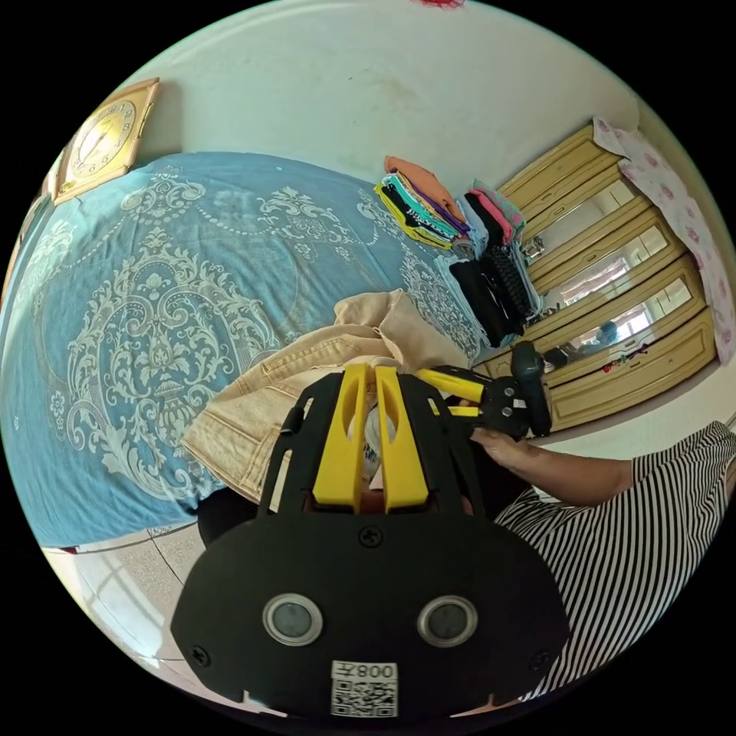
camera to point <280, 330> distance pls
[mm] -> 419mm, roughly.
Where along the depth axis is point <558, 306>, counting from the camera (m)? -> It's roughly 1.27m from the lens.
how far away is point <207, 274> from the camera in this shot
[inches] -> That's 14in.
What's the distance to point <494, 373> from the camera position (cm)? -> About 179cm from the camera.
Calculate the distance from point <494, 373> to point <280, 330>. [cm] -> I get 190cm.
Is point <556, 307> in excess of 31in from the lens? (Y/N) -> Y
